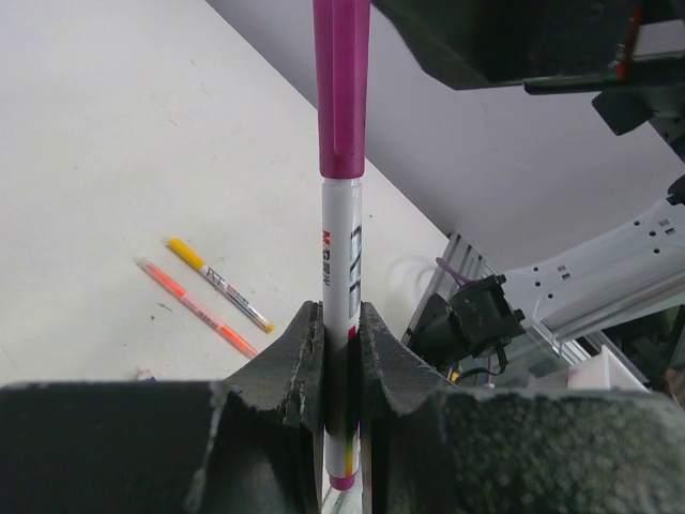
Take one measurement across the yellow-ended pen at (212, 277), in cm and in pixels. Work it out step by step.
True size ≈ 14.1 cm
Opposite edges: (170, 240), (272, 329)
Size in the image = √((272 - 170)² + (329 - 240)²) = 135 px
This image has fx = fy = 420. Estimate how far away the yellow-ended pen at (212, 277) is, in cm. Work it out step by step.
Depth = focal length × true size / size in the image = 420 × 14.1 / 135 = 43.9 cm
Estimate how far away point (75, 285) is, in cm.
36.3
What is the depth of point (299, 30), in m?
0.75
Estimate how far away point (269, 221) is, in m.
0.54
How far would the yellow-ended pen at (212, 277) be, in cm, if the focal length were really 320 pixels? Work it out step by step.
Depth = focal length × true size / size in the image = 320 × 14.1 / 135 = 33.4 cm
